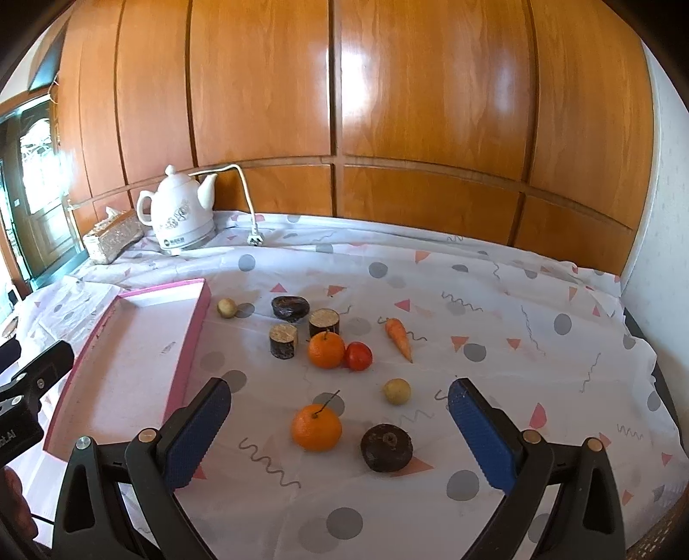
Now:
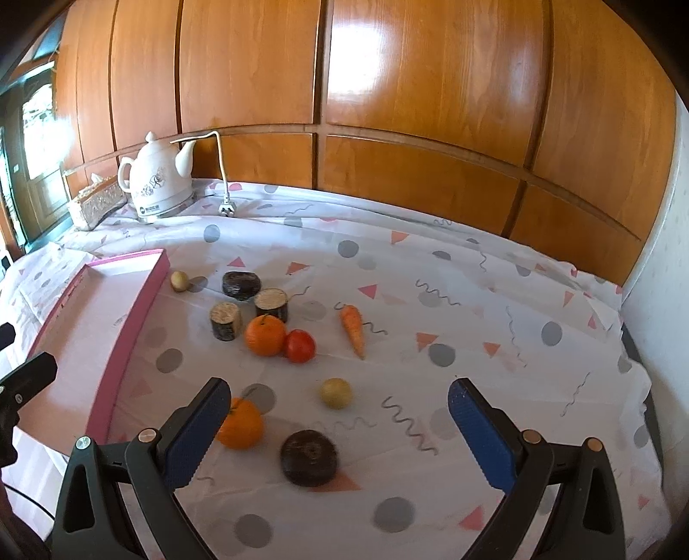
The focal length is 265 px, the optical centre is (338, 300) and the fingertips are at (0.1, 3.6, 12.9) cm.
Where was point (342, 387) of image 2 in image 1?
[403, 385]
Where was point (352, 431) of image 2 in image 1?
[415, 423]
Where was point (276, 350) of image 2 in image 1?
[338, 361]
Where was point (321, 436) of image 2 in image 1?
[394, 427]
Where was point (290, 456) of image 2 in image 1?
[374, 446]
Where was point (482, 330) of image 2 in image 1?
[504, 328]
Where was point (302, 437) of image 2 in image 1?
[379, 430]
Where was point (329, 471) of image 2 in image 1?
[407, 455]
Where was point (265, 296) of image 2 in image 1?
[319, 315]
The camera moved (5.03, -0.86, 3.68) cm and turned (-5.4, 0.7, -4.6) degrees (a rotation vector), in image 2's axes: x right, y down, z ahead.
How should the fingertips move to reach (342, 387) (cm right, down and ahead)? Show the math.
Same point in image 1: (403, 385)
Lens distortion: too large to triangulate
Depth by eye ≈ 20.7 cm
Right of the camera ≈ 0.3 cm
Down from the camera ≈ 7.1 cm
Offset = (right, down, depth) - fingertips = (0.3, 7.1, 20.7) - (0.1, 3.6, 12.9) = (0.2, 3.5, 7.8) cm
Would closing now pinch that exact spot? no
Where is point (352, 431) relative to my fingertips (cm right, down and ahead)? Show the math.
Same point in image 1: (415, 423)
Lens distortion: too large to triangulate
Depth by eye ≈ 19.7 cm
Right of the camera ≈ 1.1 cm
Down from the camera ≈ 10.7 cm
Offset = (right, down, depth) - fingertips = (1.1, 10.7, 19.7) - (0.1, 3.6, 12.9) = (1.0, 7.1, 6.8) cm
Would closing now pinch that exact spot? no
